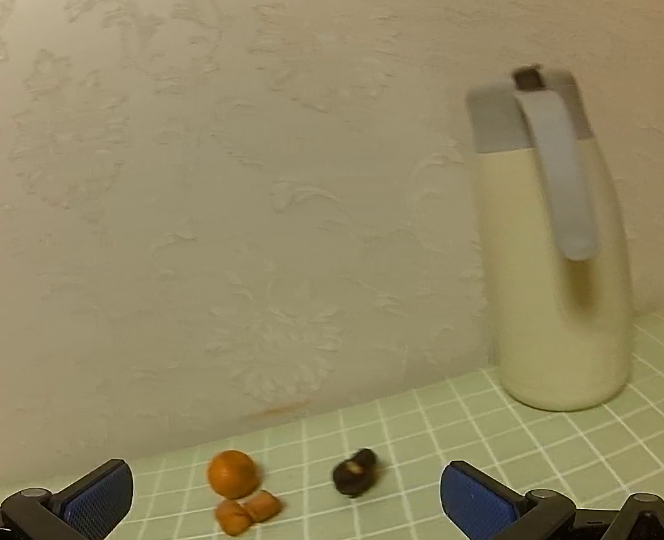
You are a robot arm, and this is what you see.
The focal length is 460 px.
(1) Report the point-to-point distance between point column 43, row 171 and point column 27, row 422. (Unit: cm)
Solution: 30.2cm
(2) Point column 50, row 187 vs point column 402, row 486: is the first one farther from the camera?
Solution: yep
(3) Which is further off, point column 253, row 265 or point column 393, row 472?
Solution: point column 253, row 265
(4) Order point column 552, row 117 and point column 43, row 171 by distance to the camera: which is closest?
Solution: point column 552, row 117
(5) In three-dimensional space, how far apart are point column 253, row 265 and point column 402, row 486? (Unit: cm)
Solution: 24.2cm
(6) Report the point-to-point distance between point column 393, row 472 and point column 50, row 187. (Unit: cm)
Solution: 42.1cm
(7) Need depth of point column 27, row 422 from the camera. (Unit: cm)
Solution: 46.5cm
